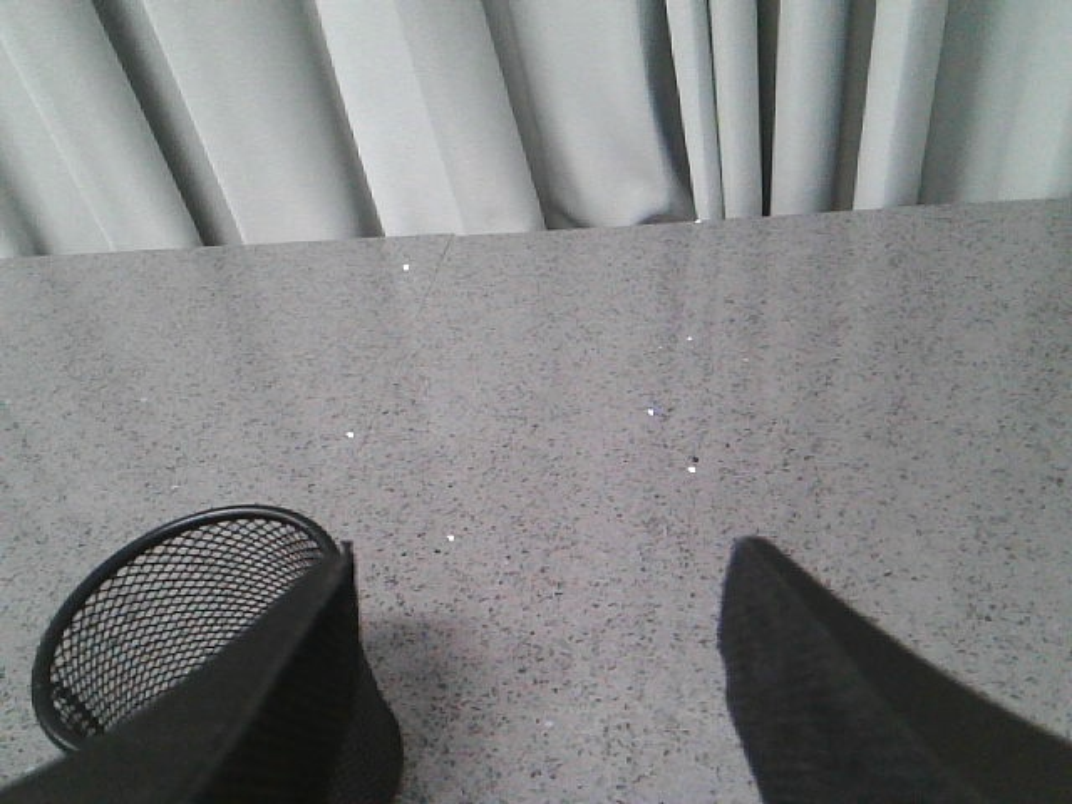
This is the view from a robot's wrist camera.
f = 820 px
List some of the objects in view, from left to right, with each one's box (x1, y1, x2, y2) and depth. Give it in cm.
- white curtain: [0, 0, 1072, 256]; 62.1 cm
- black mesh pen holder: [32, 506, 402, 802]; 30.1 cm

